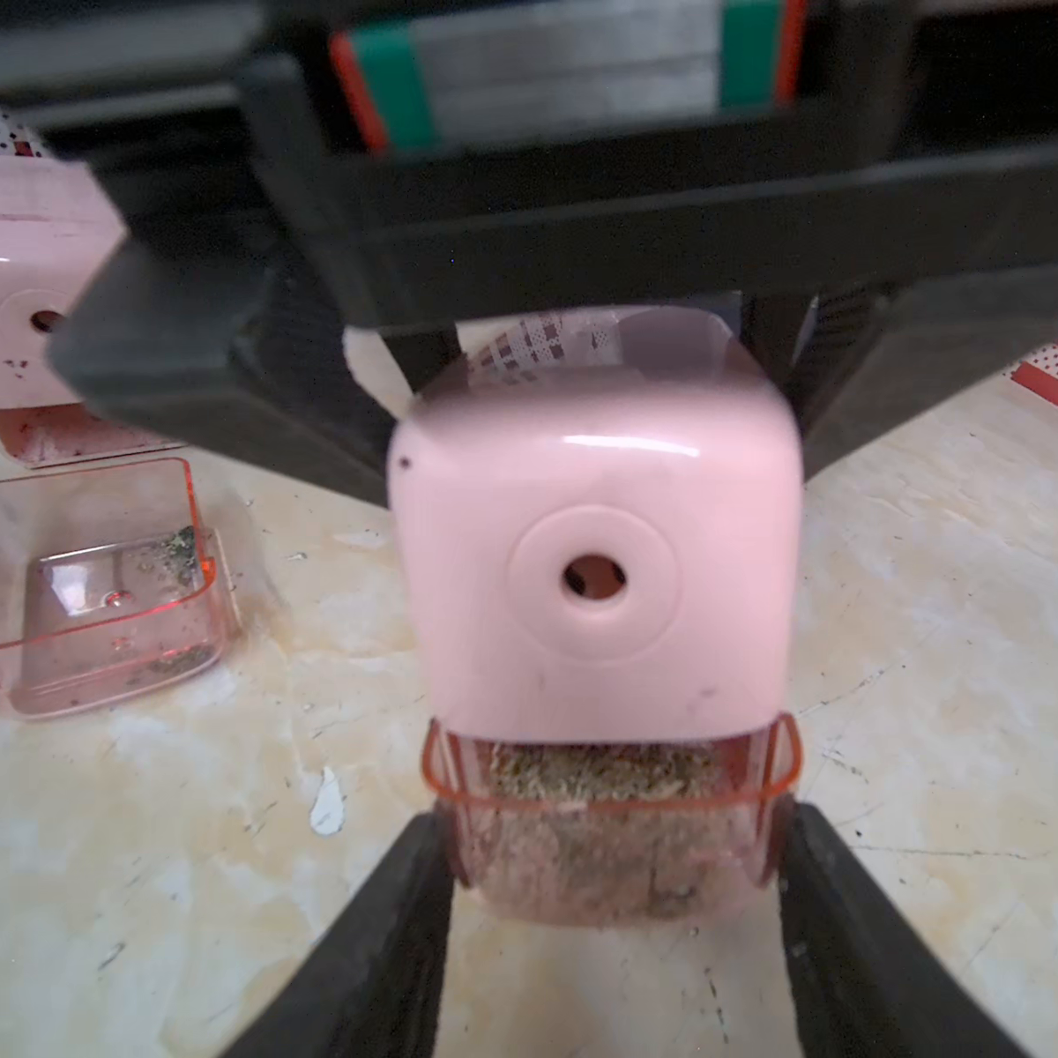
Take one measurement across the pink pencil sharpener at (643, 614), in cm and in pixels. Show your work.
Actual size: about 4.8 cm
Edges: (417, 636), (791, 601)
Size in pixels = sqrt((791 - 417)^2 + (636 - 601)^2) = 376 px
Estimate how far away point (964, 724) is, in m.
0.230
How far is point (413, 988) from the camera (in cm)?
8.1
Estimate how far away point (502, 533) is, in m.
0.069
